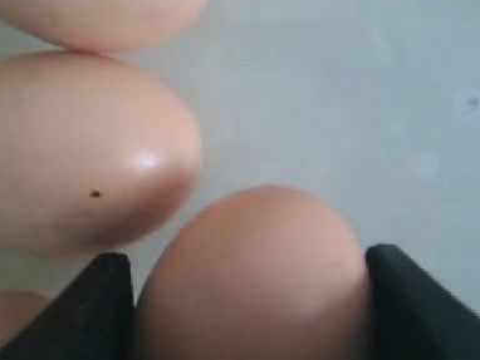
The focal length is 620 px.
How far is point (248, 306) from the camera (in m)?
0.09
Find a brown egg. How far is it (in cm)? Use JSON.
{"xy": [253, 336], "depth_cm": 9.2}
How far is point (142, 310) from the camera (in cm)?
10.4
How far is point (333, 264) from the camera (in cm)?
9.9
